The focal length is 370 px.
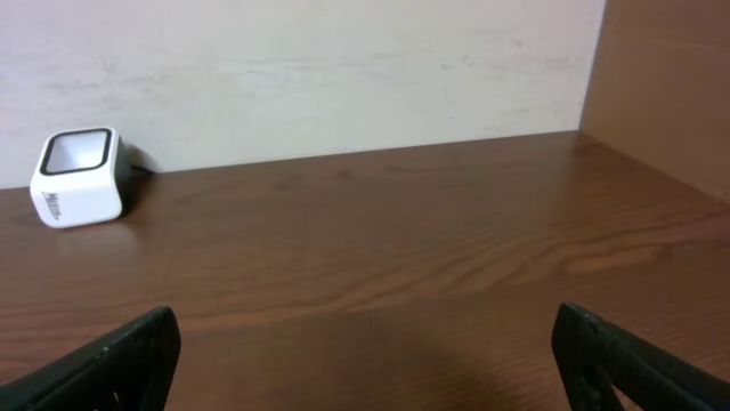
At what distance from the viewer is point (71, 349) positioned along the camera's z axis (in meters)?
0.29

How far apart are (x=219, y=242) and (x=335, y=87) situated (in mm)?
288

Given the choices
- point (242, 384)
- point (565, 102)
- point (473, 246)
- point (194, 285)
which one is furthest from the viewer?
point (565, 102)

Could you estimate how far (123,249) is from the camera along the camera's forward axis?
0.41 m

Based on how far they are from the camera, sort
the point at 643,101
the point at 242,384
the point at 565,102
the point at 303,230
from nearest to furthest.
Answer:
the point at 242,384 → the point at 303,230 → the point at 643,101 → the point at 565,102

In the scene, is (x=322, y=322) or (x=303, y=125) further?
(x=303, y=125)

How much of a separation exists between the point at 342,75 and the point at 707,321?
1.605 ft

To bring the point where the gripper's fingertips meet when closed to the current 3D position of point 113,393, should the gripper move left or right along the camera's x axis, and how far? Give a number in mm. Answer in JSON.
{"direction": "left", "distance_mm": 46}

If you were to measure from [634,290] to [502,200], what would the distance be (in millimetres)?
176

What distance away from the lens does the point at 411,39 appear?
0.55 m

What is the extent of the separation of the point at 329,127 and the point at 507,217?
301 millimetres

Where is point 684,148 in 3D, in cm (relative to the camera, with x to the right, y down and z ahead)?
(43.4, -7.4, 49.2)

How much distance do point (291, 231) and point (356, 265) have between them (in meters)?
0.10

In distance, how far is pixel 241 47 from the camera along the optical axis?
1.655 feet

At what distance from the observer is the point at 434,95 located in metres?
0.59

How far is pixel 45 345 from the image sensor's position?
29.8 centimetres

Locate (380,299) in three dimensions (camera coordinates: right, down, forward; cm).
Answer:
(1.6, 8.4, 32.6)

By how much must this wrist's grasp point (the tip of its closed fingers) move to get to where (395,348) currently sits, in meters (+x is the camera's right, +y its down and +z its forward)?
(0.026, 0.075, 0.186)

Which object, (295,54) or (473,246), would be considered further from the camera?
(295,54)

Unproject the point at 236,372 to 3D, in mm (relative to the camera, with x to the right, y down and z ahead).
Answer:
(-91, 123, 269)

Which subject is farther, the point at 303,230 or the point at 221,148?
the point at 221,148

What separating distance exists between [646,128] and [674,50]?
0.348 feet

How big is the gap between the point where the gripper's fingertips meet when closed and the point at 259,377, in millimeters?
206

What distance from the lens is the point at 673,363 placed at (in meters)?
0.07

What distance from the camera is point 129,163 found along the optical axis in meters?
0.53

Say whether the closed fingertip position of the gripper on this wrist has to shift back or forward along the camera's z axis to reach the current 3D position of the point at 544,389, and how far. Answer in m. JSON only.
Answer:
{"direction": "forward", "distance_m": 0.152}

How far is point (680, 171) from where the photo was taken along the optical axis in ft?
1.64
